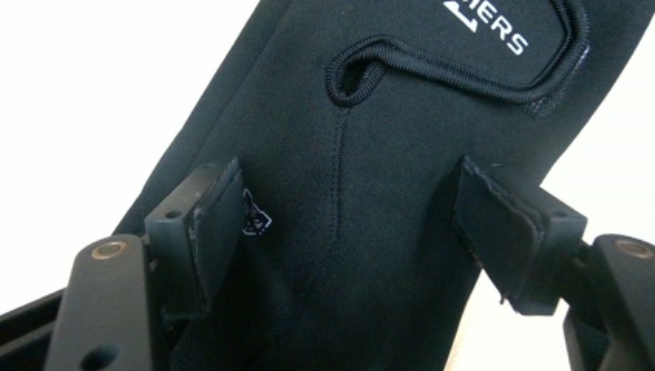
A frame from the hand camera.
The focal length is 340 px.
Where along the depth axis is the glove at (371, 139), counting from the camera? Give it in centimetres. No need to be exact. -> Approximately 9 cm.
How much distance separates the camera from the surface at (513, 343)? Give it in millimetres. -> It's roughly 110 mm from the lens.
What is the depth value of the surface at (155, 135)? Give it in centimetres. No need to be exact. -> It's about 11 cm away.
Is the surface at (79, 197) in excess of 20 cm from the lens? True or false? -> False.
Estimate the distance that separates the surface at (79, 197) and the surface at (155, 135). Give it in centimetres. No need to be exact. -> 3 cm
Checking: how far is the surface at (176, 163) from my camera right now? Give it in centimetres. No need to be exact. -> About 11 cm.
